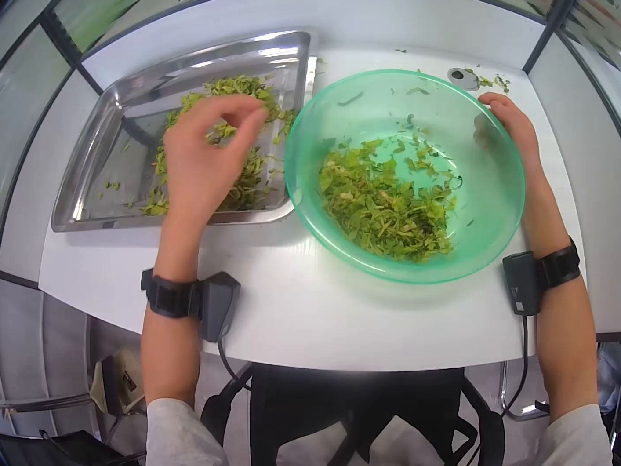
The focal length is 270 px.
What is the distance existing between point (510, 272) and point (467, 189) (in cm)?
11.1

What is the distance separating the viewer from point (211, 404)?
14.49 inches

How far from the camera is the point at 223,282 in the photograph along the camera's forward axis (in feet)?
0.799

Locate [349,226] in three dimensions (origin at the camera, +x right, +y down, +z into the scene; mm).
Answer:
(38, -7, 266)

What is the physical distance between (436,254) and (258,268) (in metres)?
0.190

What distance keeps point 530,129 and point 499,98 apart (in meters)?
0.051

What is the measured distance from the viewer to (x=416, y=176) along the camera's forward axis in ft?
0.965

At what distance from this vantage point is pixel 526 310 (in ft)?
0.680

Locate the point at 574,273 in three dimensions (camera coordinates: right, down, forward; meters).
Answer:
(0.271, 0.044, 0.175)

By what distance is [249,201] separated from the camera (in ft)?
1.016

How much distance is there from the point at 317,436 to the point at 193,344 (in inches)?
11.77

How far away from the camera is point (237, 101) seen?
0.653 feet

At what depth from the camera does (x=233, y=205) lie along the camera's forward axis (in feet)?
1.007

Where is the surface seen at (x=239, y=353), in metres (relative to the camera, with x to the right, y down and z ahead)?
(-0.088, 0.143, 0.293)

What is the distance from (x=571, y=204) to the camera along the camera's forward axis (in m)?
0.250

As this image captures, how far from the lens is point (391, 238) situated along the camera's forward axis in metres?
0.260

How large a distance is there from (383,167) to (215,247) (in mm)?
217

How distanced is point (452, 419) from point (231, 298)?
0.552 metres
